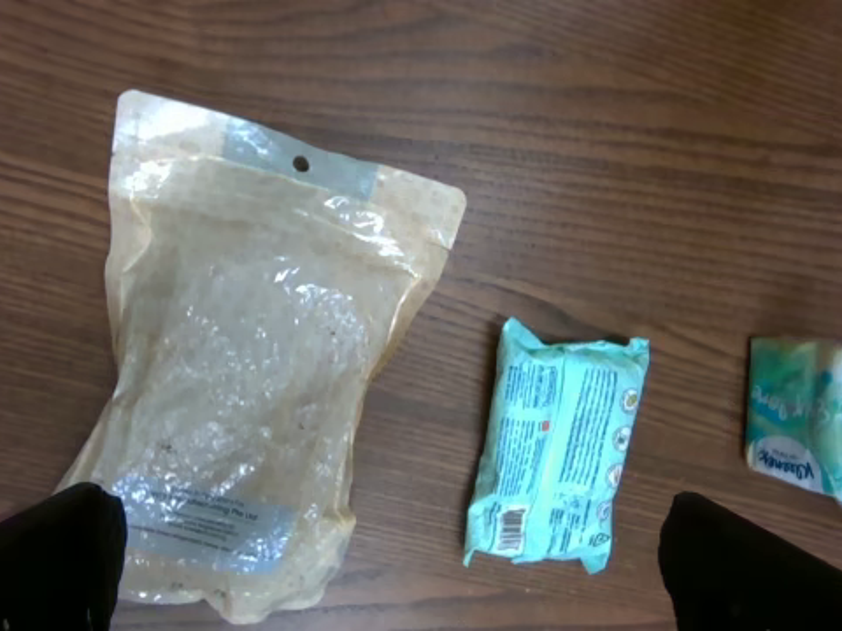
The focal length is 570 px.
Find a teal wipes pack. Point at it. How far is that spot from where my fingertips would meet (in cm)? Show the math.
Where the fingertips would meet: at (379, 518), depth ~ 9.5 cm
Teal wipes pack: at (569, 384), depth ~ 27.5 cm
Forward = object depth - fingertip depth = 27.5 - 9.5 = 18.0 cm
Right of the fingertips ~ 9.0 cm
Down from the fingertips ~ -0.1 cm
Straight-line distance = sqrt(forward**2 + right**2 + down**2) = sqrt(18.0**2 + 9.0**2 + (-0.1)**2) = 20.1 cm
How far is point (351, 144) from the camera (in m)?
0.281
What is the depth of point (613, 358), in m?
0.279
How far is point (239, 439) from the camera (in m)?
0.250
